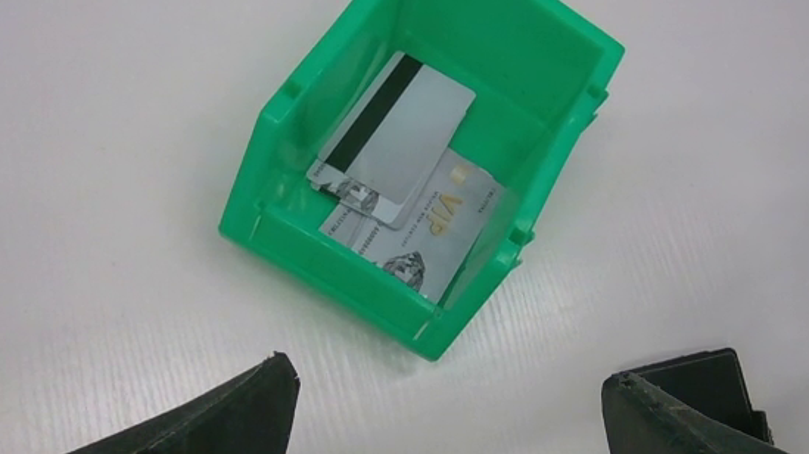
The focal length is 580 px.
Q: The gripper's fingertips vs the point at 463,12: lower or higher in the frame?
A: lower
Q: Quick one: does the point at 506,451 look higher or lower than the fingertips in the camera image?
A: lower
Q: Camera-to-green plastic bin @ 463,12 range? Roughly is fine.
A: ~12 inches
